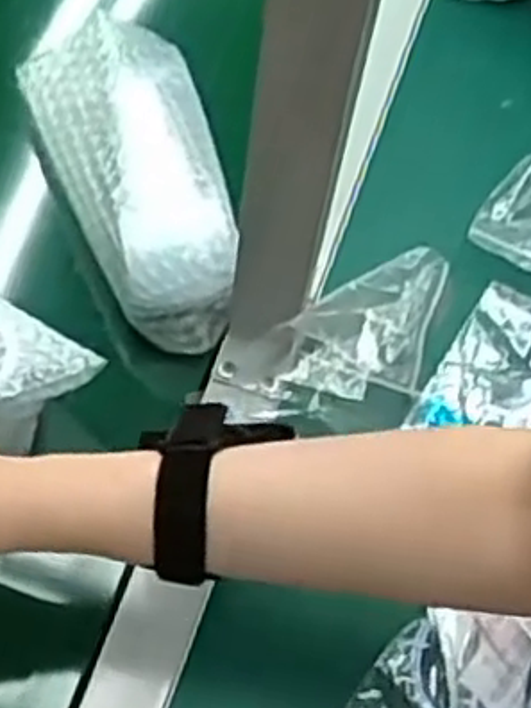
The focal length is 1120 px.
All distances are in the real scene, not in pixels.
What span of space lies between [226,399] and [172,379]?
42 millimetres

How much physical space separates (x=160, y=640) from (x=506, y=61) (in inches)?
16.66

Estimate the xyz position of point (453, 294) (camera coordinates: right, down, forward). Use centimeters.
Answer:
(10.7, -3.3, 66.1)

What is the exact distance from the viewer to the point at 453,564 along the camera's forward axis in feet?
1.372

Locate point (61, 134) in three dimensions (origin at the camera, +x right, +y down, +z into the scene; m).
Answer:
(-0.119, -0.126, 0.657)

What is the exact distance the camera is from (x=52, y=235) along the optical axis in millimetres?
703

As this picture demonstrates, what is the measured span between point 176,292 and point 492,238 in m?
0.195

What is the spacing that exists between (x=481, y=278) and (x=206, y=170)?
0.555 feet

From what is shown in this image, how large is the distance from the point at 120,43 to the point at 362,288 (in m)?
0.204

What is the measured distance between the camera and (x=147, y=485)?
447 millimetres

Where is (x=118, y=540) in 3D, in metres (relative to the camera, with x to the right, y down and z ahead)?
(-0.060, 0.077, 0.451)

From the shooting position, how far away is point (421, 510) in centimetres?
42.2

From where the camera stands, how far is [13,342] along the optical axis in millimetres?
562

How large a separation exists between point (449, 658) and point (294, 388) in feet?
0.550

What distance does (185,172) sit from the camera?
0.627 meters

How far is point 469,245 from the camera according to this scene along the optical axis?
2.153ft

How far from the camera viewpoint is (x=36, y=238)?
0.706 metres

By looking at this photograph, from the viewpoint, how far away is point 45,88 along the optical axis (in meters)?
0.669
